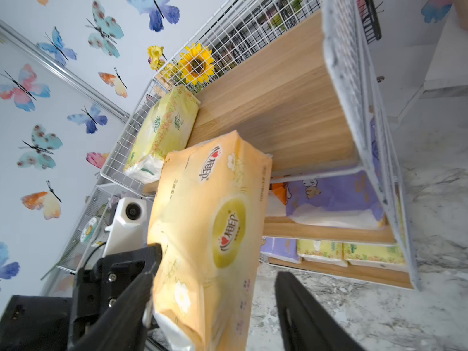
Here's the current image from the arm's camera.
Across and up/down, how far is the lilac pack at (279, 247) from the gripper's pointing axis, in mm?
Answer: Move the gripper 169 millimeters to the right and 272 millimeters down.
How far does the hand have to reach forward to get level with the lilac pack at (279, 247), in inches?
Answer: Around 12 inches to go.
